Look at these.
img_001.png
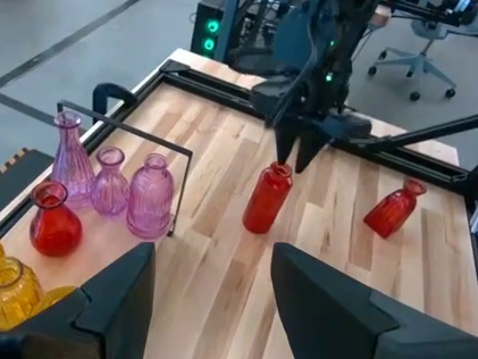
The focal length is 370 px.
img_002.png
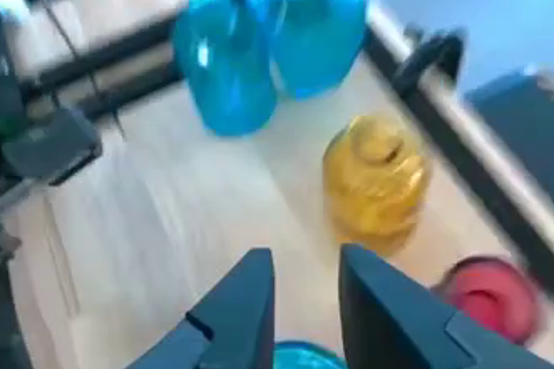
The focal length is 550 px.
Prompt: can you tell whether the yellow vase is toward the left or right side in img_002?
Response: right

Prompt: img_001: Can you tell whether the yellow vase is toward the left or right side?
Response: left

